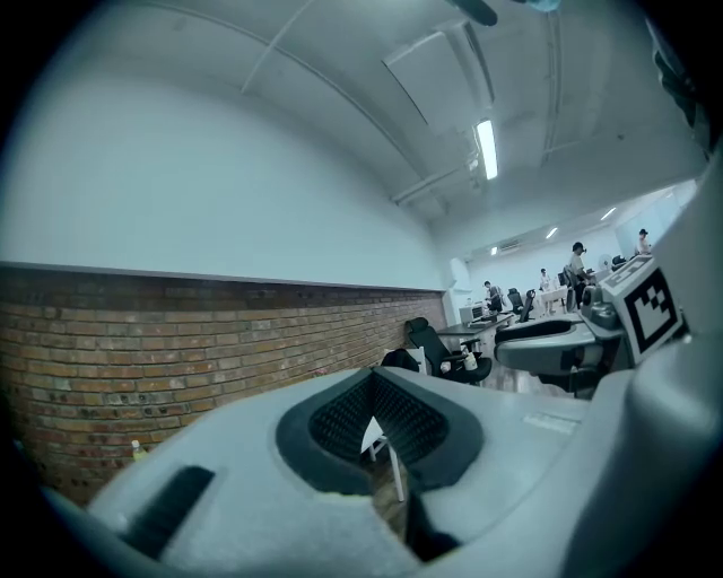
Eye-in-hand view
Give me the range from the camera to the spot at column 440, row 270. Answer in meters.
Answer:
3.34 metres
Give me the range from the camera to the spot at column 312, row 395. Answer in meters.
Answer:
0.07 metres
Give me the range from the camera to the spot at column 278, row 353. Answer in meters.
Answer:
0.87 metres
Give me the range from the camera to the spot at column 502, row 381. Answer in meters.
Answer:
1.71 metres
